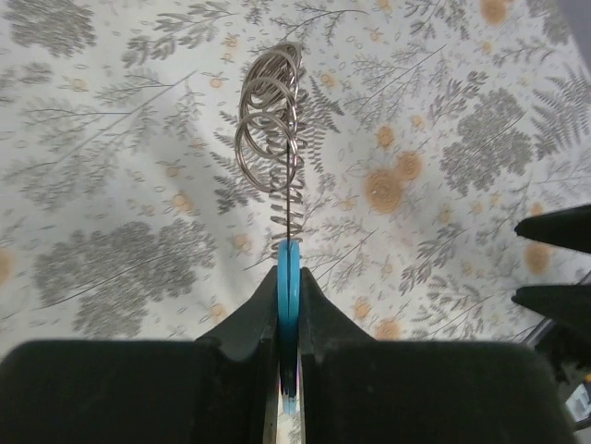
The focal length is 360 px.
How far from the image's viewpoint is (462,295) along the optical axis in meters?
0.383

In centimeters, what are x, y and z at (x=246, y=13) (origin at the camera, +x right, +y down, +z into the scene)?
(-4.7, -19.4, 32.5)

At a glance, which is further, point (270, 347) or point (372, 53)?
point (372, 53)

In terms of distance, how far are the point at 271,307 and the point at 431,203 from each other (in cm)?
32.0

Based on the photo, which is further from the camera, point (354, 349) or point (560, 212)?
point (560, 212)

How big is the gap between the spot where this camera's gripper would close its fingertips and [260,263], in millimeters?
168

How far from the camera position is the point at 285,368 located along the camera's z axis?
0.111 meters

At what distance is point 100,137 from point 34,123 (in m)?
0.044

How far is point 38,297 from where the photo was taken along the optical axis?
0.258m

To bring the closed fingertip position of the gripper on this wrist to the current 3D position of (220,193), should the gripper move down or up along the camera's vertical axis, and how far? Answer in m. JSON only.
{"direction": "up", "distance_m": 0.047}

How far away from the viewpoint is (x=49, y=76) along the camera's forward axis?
270mm

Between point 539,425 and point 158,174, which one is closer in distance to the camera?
point 539,425

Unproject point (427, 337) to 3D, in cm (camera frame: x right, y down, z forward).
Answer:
(13.2, 11.2, 36.5)

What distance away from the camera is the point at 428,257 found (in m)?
0.372

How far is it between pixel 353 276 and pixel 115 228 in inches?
8.25

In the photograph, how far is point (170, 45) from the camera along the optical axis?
301mm

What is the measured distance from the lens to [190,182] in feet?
0.981

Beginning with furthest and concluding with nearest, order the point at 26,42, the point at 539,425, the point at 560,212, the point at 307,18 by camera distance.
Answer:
the point at 307,18 → the point at 26,42 → the point at 560,212 → the point at 539,425

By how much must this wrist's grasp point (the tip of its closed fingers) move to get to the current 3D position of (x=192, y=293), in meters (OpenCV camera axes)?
(-0.082, 0.036, 0.144)

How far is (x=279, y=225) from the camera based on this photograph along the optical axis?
32.2cm

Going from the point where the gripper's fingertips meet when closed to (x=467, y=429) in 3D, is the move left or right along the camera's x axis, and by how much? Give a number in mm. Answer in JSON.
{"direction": "right", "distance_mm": 18}

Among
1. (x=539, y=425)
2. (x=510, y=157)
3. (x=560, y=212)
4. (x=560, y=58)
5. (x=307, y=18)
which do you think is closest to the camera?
(x=539, y=425)

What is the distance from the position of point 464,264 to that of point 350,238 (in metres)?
0.141

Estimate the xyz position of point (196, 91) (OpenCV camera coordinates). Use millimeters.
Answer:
(-87, -116, 306)

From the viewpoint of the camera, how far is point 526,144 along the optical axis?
0.431 meters

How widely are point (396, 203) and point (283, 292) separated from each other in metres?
0.280

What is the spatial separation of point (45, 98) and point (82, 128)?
0.032 meters
